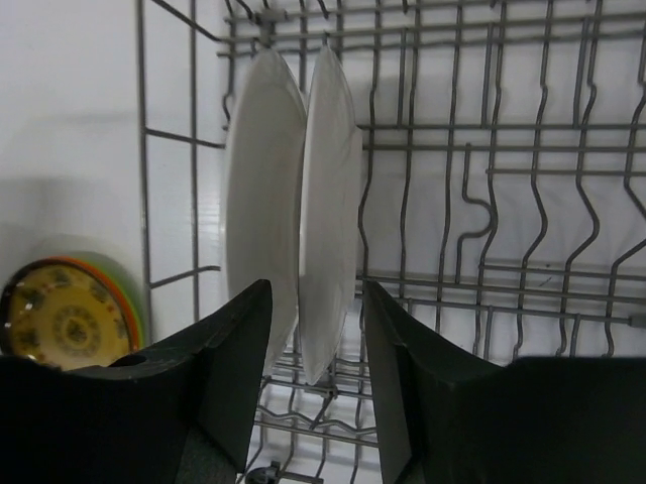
I need to know which of the point at 620,295 and the point at 133,74 is farther from the camera.

point at 133,74

Depth ordering question: the point at 107,338 in front of the point at 569,38 relative to the camera?

no

what is distance of the point at 19,155 to the camera
Answer in centimetres.

38.1

The point at 86,258 vs the point at 620,406: is the first one nearer the camera?

no

If you measured straight from the point at 133,74 to the point at 86,258 with a ruler, what would you get? Answer in centimetres.

17.9

